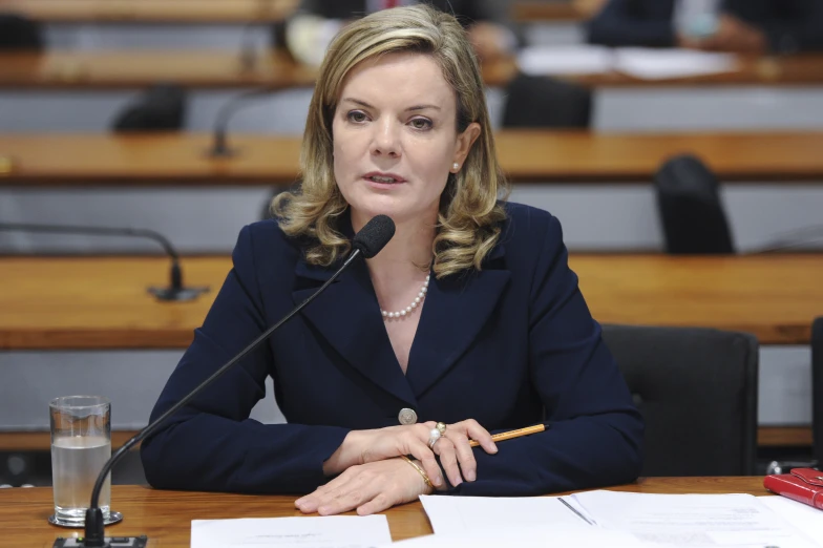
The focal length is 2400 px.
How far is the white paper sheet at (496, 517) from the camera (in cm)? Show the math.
Opposite edges: (427, 515), (584, 515)
Physical span ≈ 19.9 cm
Span in pixels = 584 - 427 = 157 px
Depth = focal length × physical span / span in pixels = 2400 × 19.9 / 157 = 304.2 cm
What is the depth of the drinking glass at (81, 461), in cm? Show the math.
Opposite edges: (82, 395), (82, 527)
Physical span ≈ 16.6 cm
Span in pixels = 527 - 395 = 132 px
Depth = focal length × physical span / span in pixels = 2400 × 16.6 / 132 = 301.8 cm
